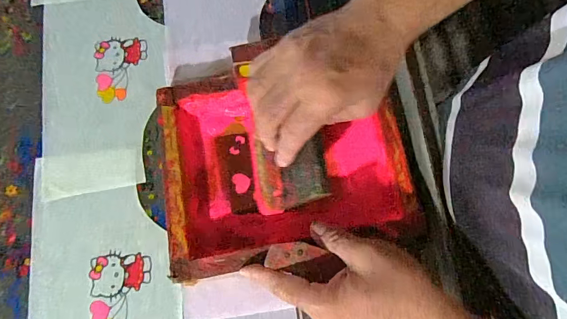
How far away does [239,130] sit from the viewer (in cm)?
42.2

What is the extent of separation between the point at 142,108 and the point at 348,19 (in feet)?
0.834

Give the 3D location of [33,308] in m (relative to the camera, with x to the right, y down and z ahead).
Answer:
(-0.256, 0.152, 0.378)

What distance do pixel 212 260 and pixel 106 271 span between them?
124 mm

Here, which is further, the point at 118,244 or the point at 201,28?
the point at 201,28

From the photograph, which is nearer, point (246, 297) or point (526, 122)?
point (526, 122)

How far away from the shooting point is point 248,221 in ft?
1.312

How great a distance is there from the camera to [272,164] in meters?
0.370

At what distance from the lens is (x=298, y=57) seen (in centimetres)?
30.3

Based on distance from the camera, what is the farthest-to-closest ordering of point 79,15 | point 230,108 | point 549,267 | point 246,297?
point 79,15 → point 230,108 → point 246,297 → point 549,267

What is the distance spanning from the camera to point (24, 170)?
41.3cm

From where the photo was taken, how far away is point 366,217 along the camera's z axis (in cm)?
38.0

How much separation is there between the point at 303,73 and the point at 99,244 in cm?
28.2

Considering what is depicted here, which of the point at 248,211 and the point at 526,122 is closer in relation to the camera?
the point at 526,122

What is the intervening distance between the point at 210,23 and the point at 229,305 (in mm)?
332

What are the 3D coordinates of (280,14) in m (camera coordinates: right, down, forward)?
(-0.004, -0.181, 0.464)

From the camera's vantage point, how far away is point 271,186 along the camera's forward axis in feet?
1.212

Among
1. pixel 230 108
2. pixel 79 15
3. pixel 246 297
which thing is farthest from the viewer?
pixel 79 15

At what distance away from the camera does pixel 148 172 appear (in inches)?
16.25

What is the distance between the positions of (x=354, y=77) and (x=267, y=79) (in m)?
0.074

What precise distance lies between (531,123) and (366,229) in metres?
0.170

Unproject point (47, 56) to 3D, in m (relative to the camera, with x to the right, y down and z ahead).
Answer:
(-0.286, -0.125, 0.449)

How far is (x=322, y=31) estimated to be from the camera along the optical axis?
0.310 meters
